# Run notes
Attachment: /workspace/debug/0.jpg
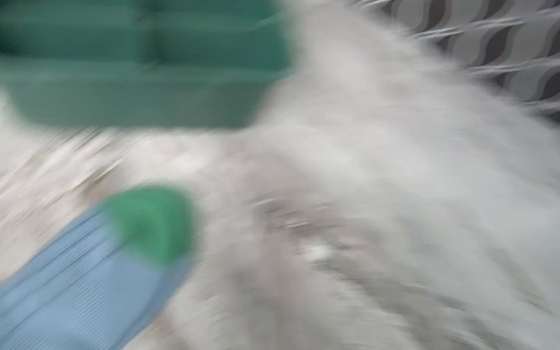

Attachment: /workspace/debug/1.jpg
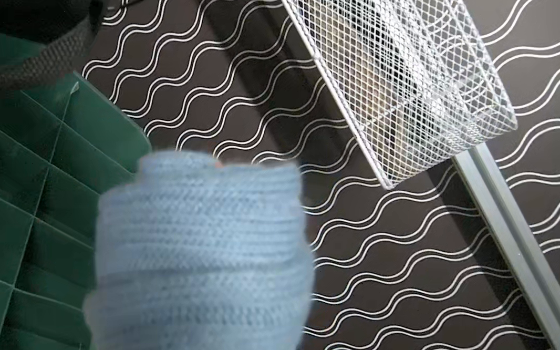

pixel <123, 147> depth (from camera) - 41 centimetres
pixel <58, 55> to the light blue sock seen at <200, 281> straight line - 10 centimetres
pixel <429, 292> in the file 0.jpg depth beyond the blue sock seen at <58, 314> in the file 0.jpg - 13 centimetres
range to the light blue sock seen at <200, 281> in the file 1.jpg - 7 centimetres
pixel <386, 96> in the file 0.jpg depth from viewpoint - 43 centimetres
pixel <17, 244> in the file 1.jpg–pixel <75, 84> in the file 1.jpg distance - 20 centimetres
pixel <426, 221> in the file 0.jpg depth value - 38 centimetres
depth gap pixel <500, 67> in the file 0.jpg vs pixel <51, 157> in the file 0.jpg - 27 centimetres
